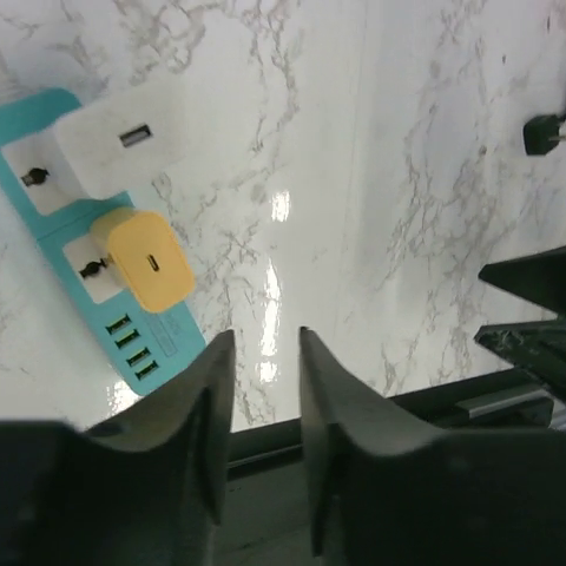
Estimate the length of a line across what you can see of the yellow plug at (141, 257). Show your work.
True size: about 2.8 cm
Edge pixels: (120, 273), (173, 235)
Size in pixels = sqrt((173 - 120)^2 + (273 - 235)^2) = 65 px
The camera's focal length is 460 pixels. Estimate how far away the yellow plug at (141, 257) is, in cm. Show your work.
Depth = focal length * true size / size in pixels = 460 * 2.8 / 65 = 19.8 cm
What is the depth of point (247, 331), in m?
0.320
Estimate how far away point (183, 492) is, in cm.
6.4
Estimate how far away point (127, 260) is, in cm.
19.3
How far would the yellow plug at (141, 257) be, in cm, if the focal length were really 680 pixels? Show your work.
Depth = focal length * true size / size in pixels = 680 * 2.8 / 65 = 29.3 cm
